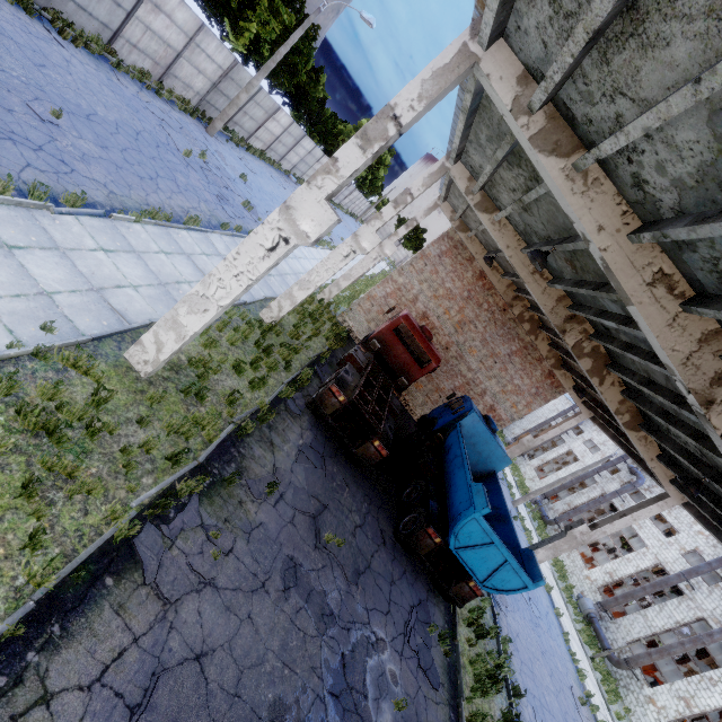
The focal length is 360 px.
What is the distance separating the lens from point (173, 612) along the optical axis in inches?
202

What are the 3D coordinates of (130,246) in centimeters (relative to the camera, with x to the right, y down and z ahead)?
(-581, -288, 909)

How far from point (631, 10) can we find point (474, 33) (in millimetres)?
2340

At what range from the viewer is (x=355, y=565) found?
29.6 feet

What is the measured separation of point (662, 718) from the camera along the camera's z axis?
20969 millimetres

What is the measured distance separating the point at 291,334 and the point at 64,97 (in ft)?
31.4

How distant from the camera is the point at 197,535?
6109 millimetres

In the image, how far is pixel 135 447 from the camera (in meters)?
6.12

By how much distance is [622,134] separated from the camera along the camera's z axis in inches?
147

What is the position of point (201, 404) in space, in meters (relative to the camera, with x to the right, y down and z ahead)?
(-3.51, 0.95, 7.93)

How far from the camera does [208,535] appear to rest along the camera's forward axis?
6.23 meters

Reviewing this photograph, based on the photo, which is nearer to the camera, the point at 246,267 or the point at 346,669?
the point at 246,267

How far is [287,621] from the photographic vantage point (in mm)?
6547

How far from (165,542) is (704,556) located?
36742 mm

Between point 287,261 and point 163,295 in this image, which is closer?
point 163,295

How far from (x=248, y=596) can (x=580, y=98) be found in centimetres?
875

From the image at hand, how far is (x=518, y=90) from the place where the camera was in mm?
4863

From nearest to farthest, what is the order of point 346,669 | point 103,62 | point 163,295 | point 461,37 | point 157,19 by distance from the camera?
point 461,37, point 346,669, point 163,295, point 103,62, point 157,19

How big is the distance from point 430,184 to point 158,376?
8988 mm

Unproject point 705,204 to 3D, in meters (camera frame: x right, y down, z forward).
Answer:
(3.71, -1.68, 3.88)

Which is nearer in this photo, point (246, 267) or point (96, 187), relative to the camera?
point (246, 267)

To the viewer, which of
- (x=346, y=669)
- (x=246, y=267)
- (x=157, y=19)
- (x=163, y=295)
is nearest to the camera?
(x=246, y=267)

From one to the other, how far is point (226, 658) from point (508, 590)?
8.04 m
